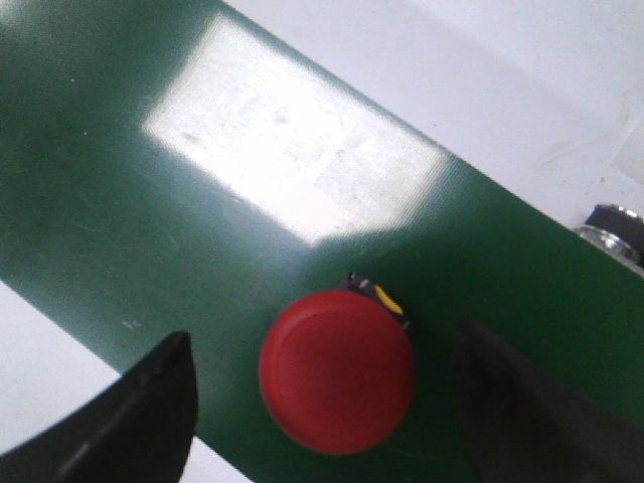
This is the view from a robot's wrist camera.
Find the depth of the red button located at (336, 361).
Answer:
about 13.3 centimeters
